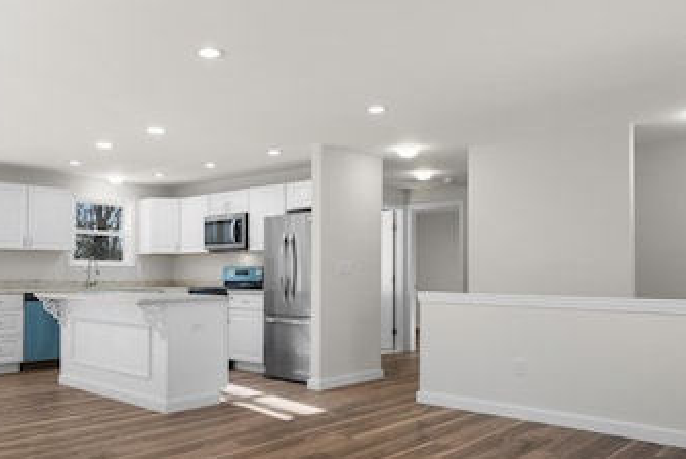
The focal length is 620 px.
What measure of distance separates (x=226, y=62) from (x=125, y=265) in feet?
17.8

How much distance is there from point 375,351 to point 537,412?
2.17m

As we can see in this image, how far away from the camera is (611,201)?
5.61m

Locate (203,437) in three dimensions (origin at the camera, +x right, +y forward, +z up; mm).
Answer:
(-961, 4109, -1429)

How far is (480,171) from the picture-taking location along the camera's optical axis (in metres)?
6.34

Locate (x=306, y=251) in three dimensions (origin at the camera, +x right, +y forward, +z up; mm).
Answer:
(-391, 6268, -228)

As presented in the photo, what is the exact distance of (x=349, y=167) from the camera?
6.46m

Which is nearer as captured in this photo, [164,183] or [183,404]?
[183,404]

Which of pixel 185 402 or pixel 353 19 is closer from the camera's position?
pixel 353 19

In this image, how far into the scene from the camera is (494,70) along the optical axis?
4.08 meters

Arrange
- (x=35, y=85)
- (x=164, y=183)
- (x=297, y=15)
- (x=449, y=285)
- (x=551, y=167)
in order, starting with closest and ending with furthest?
1. (x=297, y=15)
2. (x=35, y=85)
3. (x=551, y=167)
4. (x=164, y=183)
5. (x=449, y=285)

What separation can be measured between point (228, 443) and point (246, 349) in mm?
3114

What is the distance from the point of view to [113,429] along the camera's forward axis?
4258mm

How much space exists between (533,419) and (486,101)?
2421 mm

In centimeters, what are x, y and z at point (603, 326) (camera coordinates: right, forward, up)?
(184, 462, -71)

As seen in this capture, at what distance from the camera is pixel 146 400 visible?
16.3ft

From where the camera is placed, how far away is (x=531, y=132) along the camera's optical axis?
587 cm

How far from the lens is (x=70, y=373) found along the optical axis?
593 cm

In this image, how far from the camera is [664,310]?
172 inches

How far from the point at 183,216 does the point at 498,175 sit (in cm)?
426

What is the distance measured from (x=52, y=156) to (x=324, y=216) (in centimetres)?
311

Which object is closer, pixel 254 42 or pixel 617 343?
pixel 254 42

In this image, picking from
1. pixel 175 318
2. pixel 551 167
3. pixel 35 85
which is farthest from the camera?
pixel 551 167
